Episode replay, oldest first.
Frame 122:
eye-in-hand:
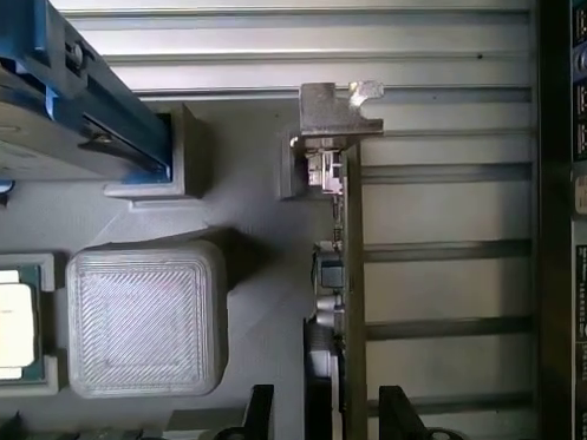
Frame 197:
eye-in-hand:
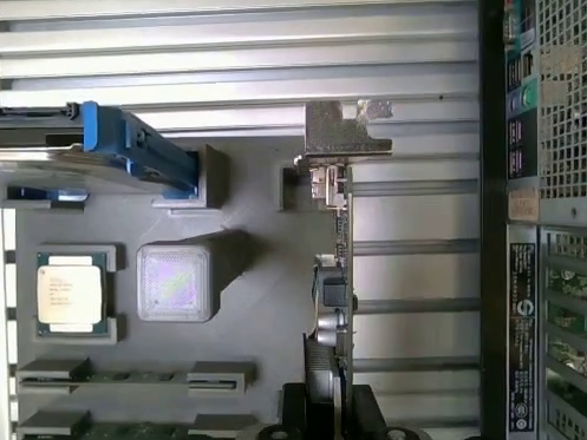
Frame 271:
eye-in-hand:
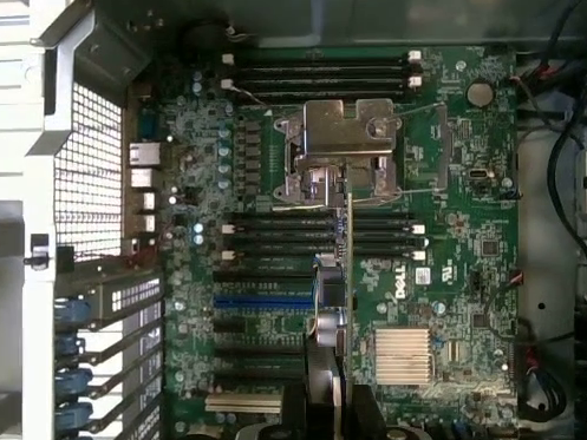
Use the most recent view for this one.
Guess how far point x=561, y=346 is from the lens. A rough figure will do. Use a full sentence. From the lens, point x=561, y=346 is about 0.37 meters away.
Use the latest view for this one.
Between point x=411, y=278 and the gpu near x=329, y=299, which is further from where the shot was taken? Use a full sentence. Given the gpu near x=329, y=299 and point x=411, y=278, the farther one from the lens is point x=411, y=278.
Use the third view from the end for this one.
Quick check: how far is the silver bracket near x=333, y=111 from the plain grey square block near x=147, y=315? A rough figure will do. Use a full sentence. Between the silver bracket near x=333, y=111 and the plain grey square block near x=147, y=315, the distance is 0.06 meters.
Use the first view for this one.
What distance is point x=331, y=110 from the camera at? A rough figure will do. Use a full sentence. From where the picture was taken, point x=331, y=110 is about 0.11 meters away.
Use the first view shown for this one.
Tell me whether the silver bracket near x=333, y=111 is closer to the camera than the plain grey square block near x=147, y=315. nope
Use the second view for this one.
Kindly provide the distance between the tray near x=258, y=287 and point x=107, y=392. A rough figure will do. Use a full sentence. The tray near x=258, y=287 and point x=107, y=392 are 0.11 meters apart.
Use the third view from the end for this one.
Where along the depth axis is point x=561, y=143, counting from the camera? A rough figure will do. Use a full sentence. The scene depth at point x=561, y=143 is 0.22 meters.
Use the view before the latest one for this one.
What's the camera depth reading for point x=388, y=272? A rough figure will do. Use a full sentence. The distance from the camera to point x=388, y=272 comes out to 0.30 meters.
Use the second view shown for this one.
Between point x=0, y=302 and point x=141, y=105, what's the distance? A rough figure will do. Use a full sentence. A straight line from point x=0, y=302 to point x=141, y=105 would be 0.16 meters long.
